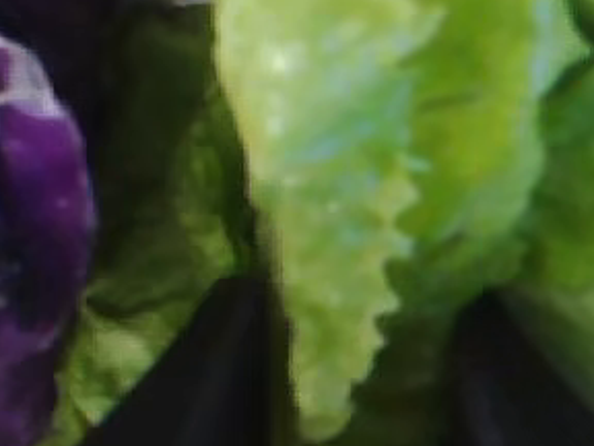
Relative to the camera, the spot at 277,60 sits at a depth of 0.083 meters.
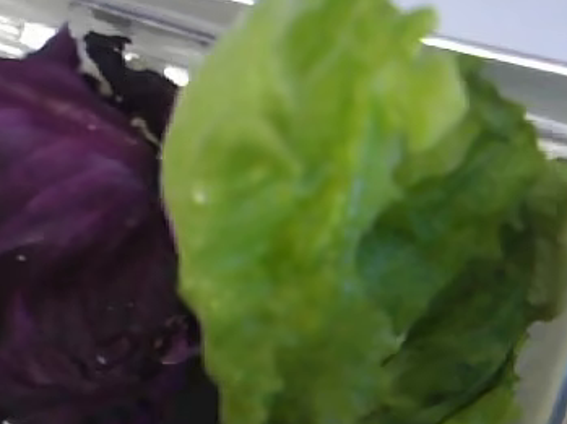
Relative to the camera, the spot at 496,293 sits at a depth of 0.180 meters.
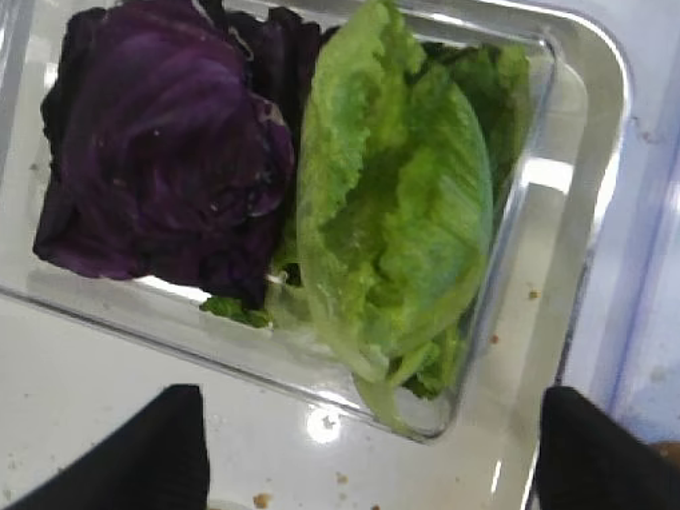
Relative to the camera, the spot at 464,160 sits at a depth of 0.199 meters.
